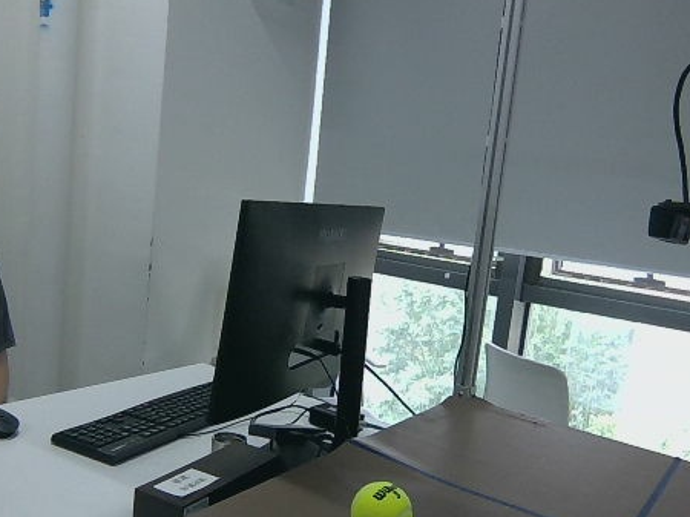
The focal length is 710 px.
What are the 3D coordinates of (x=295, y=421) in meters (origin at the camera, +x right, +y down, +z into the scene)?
(-0.095, 0.309, 1.340)

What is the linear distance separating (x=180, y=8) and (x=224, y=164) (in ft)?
1.74

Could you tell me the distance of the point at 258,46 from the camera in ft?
8.54

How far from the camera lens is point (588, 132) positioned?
2.45 metres

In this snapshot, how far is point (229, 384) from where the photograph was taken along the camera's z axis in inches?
38.54

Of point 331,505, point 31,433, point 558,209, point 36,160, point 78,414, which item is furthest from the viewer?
point 558,209

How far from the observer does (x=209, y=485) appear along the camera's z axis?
36.60 inches

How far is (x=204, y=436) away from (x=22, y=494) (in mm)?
350

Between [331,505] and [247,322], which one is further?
[247,322]

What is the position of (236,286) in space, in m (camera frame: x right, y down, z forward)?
(-0.144, 0.037, 0.949)

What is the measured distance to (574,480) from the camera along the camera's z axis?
3.286 feet

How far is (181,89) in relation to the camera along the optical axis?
2313 mm

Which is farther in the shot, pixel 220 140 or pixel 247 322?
pixel 220 140

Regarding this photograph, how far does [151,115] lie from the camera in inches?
89.08

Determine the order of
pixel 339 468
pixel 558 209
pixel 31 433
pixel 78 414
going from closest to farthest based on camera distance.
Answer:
1. pixel 339 468
2. pixel 31 433
3. pixel 78 414
4. pixel 558 209

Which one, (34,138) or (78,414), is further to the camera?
(34,138)

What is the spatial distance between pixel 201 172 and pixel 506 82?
1.37 meters

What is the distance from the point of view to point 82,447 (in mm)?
1146

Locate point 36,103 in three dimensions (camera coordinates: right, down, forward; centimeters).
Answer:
(-100.8, -50.5, 234.6)

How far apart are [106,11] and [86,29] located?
0.329 feet

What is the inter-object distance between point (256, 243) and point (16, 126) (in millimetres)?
1766

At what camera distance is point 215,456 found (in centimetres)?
103.2

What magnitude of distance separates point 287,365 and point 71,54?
168.3 centimetres
